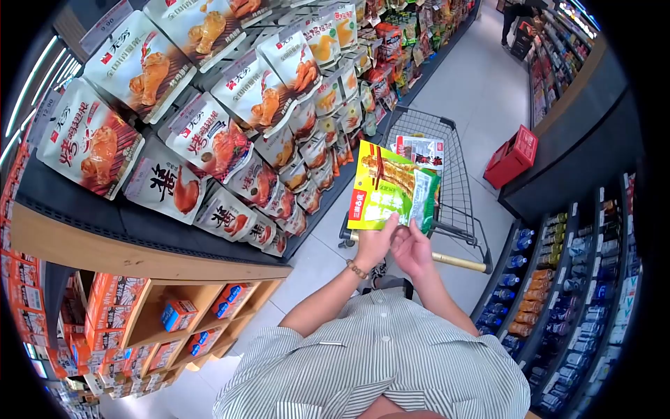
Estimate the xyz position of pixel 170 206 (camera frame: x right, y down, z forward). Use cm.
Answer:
(-43.8, -1.2, 50.5)

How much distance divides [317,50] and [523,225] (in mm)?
1913

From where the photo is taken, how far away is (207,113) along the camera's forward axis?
1.492ft

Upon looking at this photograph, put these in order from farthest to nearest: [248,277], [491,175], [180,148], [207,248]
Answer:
[491,175], [248,277], [207,248], [180,148]

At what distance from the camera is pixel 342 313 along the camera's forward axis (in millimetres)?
471

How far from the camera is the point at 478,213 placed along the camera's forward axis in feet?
4.46

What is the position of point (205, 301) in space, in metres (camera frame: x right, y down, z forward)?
(-0.479, 0.371, 0.729)

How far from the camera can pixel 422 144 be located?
3.798 feet

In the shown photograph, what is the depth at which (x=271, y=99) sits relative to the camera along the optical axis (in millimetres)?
553

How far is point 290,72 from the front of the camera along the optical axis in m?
0.56

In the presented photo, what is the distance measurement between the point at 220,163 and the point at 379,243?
47.6cm

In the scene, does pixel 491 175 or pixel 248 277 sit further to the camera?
pixel 491 175

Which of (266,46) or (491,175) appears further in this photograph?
(491,175)

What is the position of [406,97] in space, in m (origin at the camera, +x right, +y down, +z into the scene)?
(0.806, -1.089, 1.748)

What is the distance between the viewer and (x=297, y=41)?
52.3 cm

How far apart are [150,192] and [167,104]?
242mm

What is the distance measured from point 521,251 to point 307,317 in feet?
5.73

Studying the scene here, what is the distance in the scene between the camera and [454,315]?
37.9 cm

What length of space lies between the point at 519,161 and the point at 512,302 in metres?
0.98

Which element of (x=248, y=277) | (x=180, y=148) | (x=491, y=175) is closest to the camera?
(x=180, y=148)

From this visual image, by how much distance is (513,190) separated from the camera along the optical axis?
1.20 m

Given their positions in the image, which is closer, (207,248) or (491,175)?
(207,248)

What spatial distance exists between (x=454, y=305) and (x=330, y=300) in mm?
290
